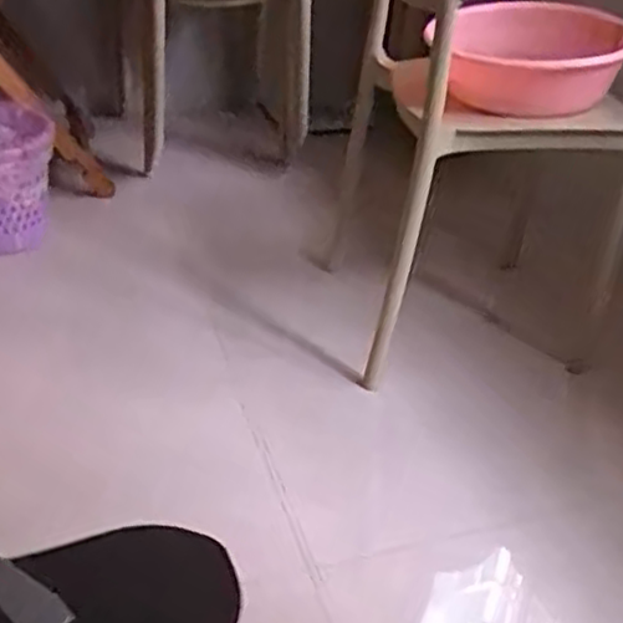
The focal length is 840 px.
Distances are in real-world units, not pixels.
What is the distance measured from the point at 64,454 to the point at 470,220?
0.801m

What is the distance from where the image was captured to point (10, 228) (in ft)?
4.879

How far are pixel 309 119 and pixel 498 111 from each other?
2.203 ft

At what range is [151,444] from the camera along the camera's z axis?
1.353 metres

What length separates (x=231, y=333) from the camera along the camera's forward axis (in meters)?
1.412

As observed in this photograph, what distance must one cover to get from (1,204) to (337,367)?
0.646 m

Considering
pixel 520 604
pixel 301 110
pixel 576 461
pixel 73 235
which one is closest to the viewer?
pixel 520 604

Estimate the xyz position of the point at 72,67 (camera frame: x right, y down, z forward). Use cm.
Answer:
(-53.2, -54.3, 187.0)

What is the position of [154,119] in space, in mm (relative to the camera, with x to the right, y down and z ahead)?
(-336, -410, 1799)

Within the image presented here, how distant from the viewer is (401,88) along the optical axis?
128.8cm

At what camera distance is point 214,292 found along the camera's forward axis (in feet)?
4.774

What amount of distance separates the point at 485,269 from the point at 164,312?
566mm

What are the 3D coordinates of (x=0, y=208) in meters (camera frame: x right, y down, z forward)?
(-0.539, -0.179, 1.454)

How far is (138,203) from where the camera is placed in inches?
65.69

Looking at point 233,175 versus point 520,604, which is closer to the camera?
point 520,604

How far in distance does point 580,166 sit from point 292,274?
0.518 m

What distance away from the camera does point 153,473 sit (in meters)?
1.321

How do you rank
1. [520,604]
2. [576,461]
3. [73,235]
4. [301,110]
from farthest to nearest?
[301,110], [73,235], [576,461], [520,604]

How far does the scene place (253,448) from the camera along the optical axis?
125.5cm

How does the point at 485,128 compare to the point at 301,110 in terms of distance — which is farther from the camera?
the point at 301,110

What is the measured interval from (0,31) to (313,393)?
3.732 feet

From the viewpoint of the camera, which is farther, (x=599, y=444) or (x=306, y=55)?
(x=306, y=55)

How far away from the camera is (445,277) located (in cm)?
152.1
